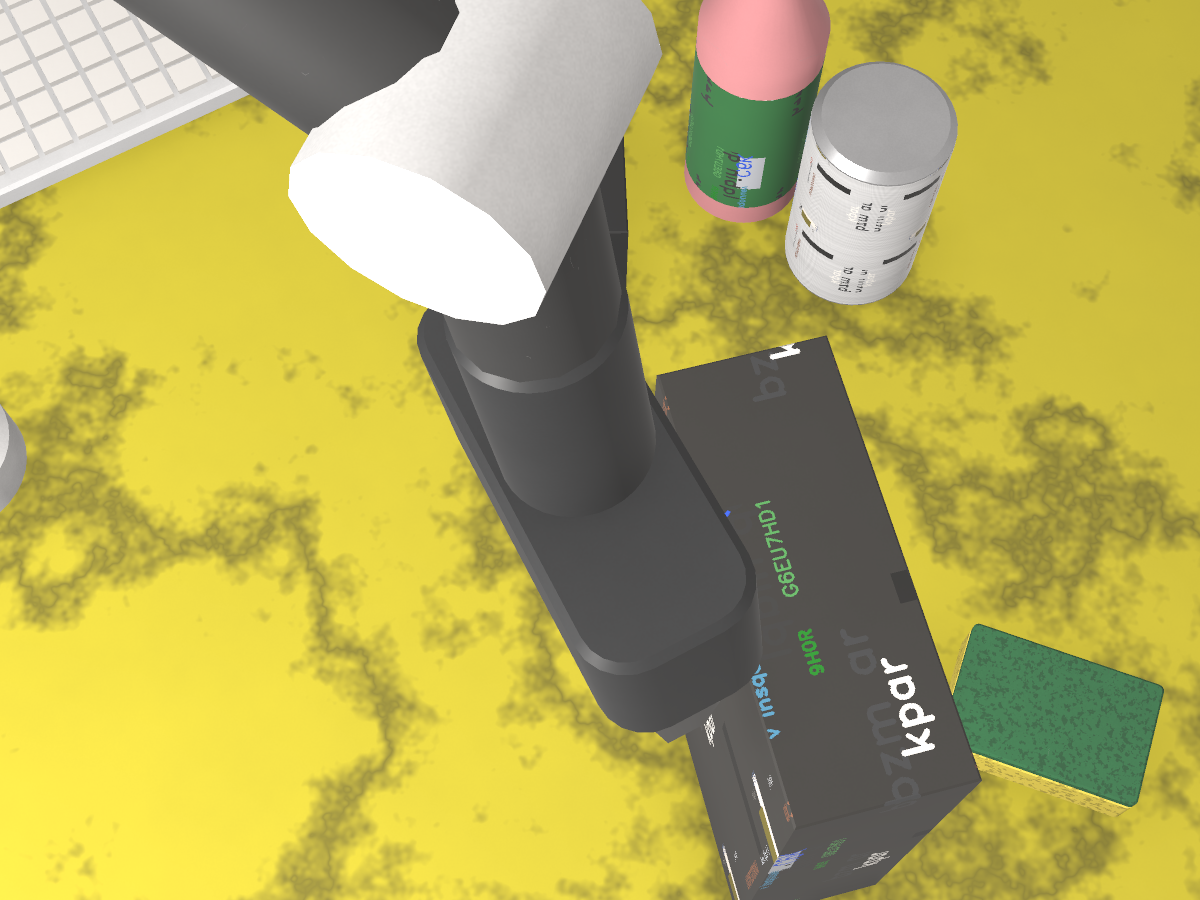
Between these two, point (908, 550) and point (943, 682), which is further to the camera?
point (908, 550)

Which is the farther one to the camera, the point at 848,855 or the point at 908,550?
the point at 908,550

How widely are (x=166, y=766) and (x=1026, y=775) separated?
1.265ft

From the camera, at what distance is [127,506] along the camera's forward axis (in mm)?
815

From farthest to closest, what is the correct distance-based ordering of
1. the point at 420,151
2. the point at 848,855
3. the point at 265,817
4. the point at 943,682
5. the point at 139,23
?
the point at 139,23 → the point at 265,817 → the point at 848,855 → the point at 943,682 → the point at 420,151

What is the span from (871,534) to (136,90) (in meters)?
0.509

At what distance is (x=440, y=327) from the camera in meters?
0.484

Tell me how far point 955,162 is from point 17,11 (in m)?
0.507

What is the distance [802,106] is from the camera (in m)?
0.795

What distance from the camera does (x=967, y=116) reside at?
2.966ft

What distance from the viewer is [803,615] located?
0.563 metres

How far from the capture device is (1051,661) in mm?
757

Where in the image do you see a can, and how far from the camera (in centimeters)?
(868, 180), 75.0 centimeters

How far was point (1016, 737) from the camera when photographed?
74.3cm

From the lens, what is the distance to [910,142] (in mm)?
754

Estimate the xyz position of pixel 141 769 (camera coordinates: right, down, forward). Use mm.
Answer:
(-208, 145, 766)

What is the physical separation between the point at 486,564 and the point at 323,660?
88 mm

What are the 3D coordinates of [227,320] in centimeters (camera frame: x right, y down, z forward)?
(-18.8, -6.5, 85.5)
